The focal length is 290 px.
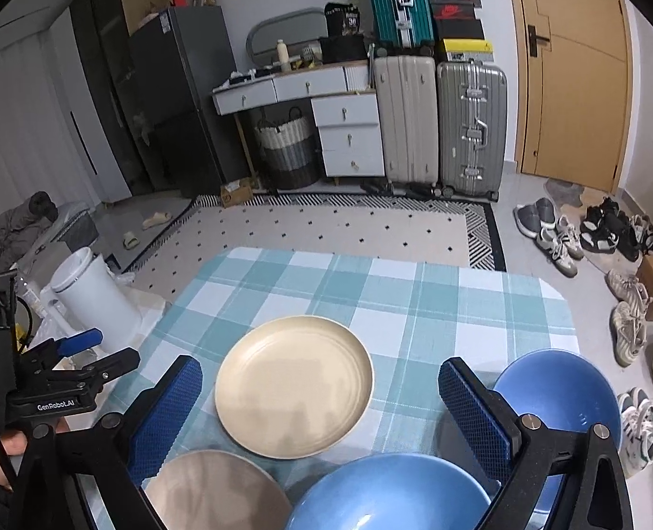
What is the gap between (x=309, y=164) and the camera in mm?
1922

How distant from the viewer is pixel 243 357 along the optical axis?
16.33 inches

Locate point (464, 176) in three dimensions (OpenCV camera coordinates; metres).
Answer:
(0.801, -0.519, 1.512)

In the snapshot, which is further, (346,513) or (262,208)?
(262,208)

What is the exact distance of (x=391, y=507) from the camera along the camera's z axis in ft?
0.739

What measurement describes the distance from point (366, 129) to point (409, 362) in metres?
1.496

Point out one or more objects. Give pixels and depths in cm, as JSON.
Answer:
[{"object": "checked table", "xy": [401, 292], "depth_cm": 48.4}, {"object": "cream plate", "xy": [294, 385], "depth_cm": 37.9}, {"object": "beige plate", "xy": [216, 506], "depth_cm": 24.8}, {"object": "white bin", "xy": [92, 292], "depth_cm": 51.7}]

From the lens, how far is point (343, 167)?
178.6 cm

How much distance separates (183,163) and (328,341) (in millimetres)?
2240

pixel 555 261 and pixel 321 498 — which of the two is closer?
pixel 321 498

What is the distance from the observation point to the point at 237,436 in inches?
12.21

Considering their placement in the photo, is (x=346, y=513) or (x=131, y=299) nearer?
(x=346, y=513)

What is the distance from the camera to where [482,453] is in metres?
0.067

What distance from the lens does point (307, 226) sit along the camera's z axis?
1.612m

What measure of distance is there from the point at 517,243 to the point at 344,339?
1278 mm

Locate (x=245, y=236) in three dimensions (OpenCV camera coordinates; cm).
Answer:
(-47.0, -16.8, 164.6)

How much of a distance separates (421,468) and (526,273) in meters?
1.214

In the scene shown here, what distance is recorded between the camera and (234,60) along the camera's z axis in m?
1.831
